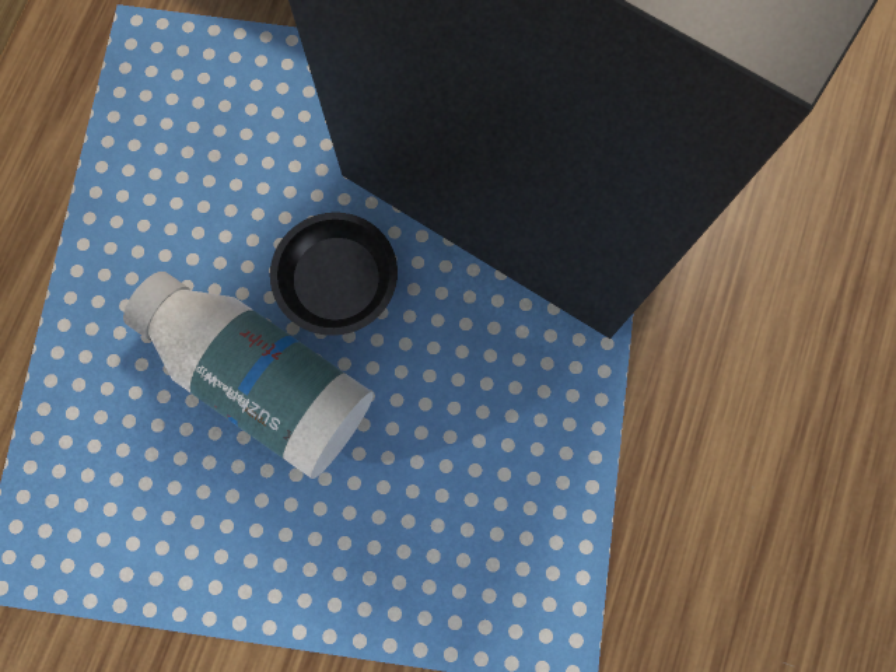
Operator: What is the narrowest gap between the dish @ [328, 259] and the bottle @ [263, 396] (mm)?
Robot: 8 mm
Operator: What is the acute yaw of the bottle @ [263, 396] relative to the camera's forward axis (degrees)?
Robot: 56 deg
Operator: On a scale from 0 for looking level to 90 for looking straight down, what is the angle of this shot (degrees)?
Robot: 78 deg
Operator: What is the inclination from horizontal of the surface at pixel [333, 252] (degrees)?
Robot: 0 deg
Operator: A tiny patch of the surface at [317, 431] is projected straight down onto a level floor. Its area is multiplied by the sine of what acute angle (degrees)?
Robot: 77 deg
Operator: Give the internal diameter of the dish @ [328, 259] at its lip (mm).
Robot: 54 mm
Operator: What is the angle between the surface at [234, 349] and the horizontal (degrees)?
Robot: 8 deg
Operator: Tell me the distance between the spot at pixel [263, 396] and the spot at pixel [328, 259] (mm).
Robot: 87 mm
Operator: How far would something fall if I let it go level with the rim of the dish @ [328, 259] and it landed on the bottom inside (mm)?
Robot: 10 mm
